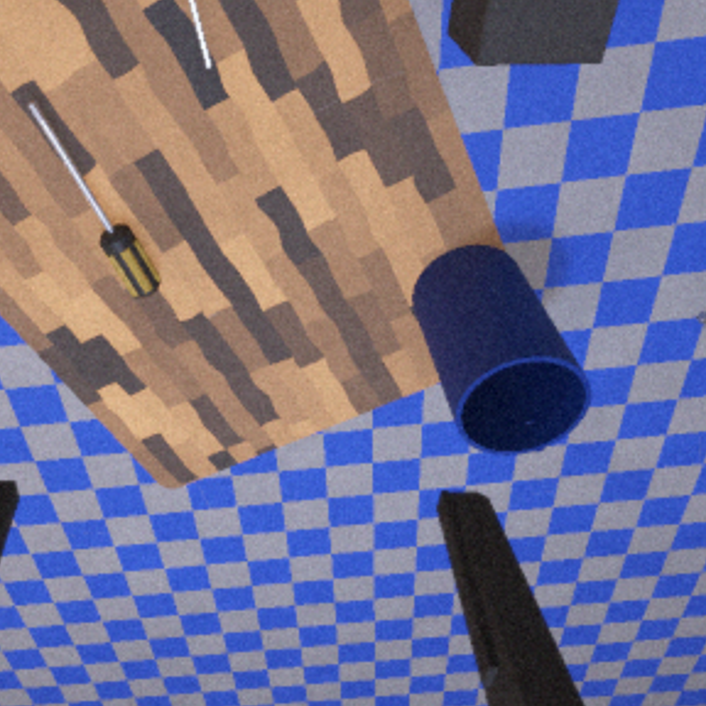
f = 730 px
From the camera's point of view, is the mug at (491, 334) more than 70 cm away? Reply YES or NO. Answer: NO
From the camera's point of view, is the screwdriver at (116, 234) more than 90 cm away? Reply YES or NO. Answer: NO
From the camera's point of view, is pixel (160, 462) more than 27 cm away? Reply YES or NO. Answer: YES
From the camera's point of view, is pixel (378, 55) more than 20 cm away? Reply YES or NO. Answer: YES
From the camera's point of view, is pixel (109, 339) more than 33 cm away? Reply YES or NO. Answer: YES
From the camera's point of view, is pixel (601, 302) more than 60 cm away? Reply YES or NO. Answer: NO
